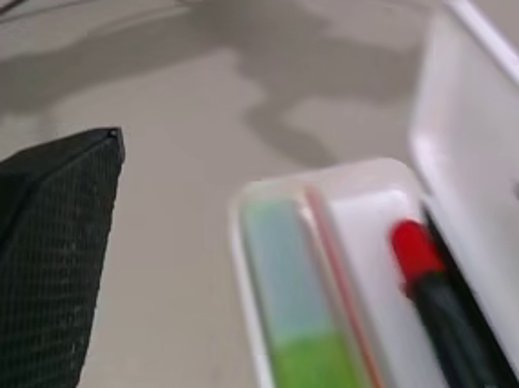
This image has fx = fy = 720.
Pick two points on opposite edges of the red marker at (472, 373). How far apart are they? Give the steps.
Actual span ≈ 1.6 cm
Edge pixels: (449, 384), (492, 365)
Span in the image = √((492 − 449)² + (384 − 365)²) = 47 px
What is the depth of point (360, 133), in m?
0.380
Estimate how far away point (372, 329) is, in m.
0.280
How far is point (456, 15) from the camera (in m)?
0.278
